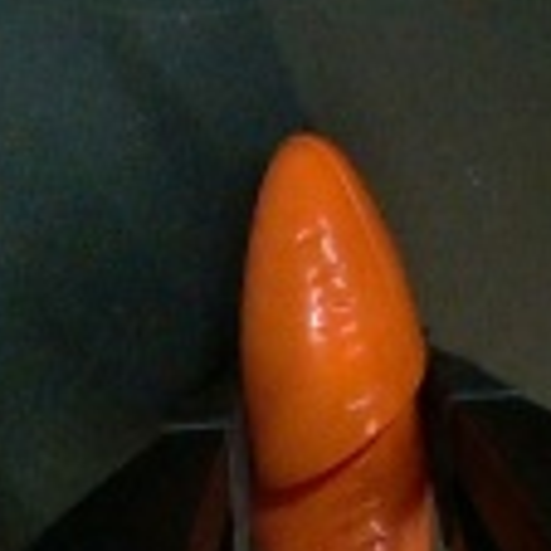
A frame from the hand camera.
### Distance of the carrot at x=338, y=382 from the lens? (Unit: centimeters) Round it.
Looks like 12 cm.

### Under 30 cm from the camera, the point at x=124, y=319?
yes

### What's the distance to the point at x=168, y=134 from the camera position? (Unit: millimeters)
About 138 mm.

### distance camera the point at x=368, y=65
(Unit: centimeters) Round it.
About 14 cm.

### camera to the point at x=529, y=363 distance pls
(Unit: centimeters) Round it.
17 cm or so.

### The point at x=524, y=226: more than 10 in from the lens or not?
no

